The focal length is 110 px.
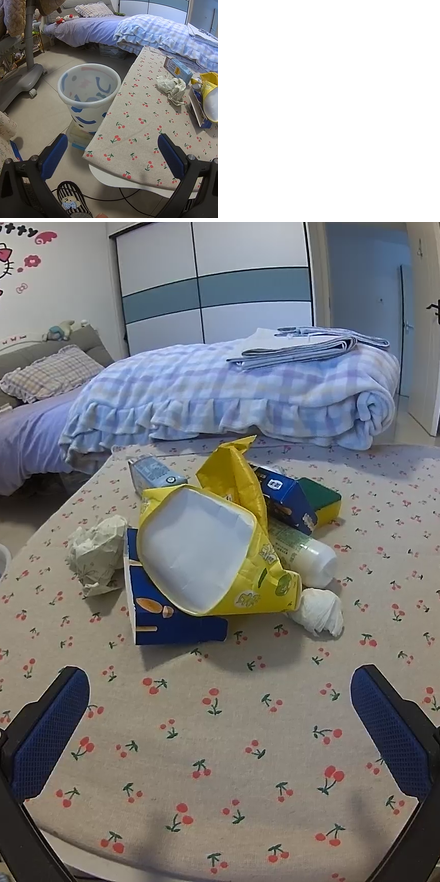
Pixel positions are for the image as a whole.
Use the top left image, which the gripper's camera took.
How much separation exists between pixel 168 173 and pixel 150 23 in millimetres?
664

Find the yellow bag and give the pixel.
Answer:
[213,99]

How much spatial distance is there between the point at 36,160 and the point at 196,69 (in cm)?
64.7

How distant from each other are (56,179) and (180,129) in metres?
0.52

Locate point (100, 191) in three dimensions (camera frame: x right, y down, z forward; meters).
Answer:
(-0.039, 0.350, 0.360)

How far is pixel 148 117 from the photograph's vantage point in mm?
216

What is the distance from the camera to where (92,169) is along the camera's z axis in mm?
153

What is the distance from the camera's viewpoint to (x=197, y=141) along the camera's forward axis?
0.17 metres

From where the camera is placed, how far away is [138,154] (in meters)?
0.17

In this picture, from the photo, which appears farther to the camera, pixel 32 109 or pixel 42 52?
pixel 42 52

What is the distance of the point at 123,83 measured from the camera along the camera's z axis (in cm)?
28.2

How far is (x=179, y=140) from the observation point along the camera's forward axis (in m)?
0.18

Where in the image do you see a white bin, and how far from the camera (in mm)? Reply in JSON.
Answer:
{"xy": [88, 96], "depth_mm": 456}

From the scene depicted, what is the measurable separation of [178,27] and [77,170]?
890 mm

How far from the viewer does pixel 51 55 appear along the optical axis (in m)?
1.13

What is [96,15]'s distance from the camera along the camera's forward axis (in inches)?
45.94

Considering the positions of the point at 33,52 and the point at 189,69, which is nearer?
the point at 189,69

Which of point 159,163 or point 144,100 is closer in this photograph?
point 159,163

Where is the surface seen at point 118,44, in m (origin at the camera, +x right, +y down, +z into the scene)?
(0.057, -0.415, 0.606)
